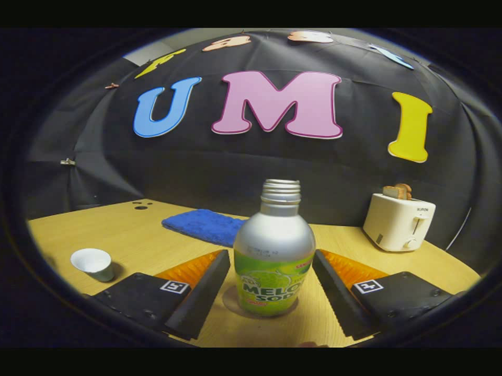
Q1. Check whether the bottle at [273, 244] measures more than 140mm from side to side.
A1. No.

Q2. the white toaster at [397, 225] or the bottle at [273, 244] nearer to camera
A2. The bottle, I think.

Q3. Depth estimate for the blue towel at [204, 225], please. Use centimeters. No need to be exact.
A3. About 37cm.

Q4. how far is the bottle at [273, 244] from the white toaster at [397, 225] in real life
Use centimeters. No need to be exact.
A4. Roughly 35cm.

